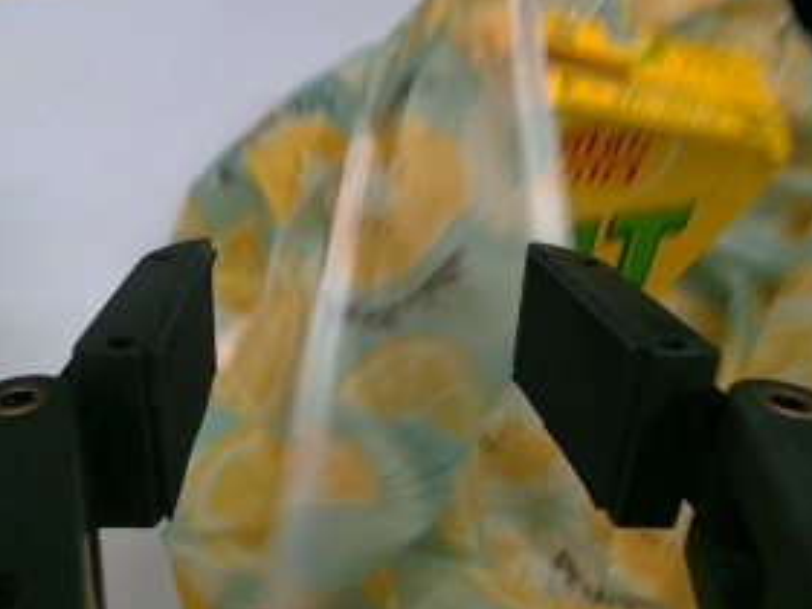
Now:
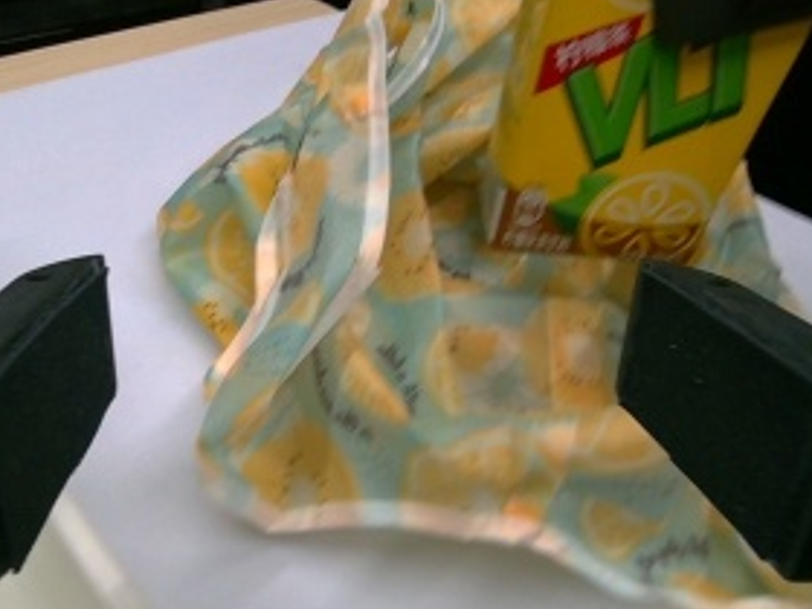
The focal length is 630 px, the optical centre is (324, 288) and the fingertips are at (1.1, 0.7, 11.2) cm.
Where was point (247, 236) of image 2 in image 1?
[257, 256]
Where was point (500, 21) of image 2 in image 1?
[679, 9]
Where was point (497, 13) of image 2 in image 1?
out of view
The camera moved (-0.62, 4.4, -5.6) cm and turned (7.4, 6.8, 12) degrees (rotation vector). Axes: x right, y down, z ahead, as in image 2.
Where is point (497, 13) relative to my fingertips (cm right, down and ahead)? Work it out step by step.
Match in image 1: out of view, so can't triangulate
Depth ≈ 29.1 cm
Right of the camera = (x - centre x) × depth / focal length = (497 - 324) × 29.1 / 630 = 8.0 cm
Down from the camera = (y - centre y) × depth / focal length = (13 - 288) × 29.1 / 630 = -12.7 cm
From the fingertips = (right, down, depth) - fingertips = (8.0, -12.7, 29.1) - (1.1, 0.7, 11.2) = (6.9, -13.4, 17.9) cm
Is that point where the fingertips would close? no
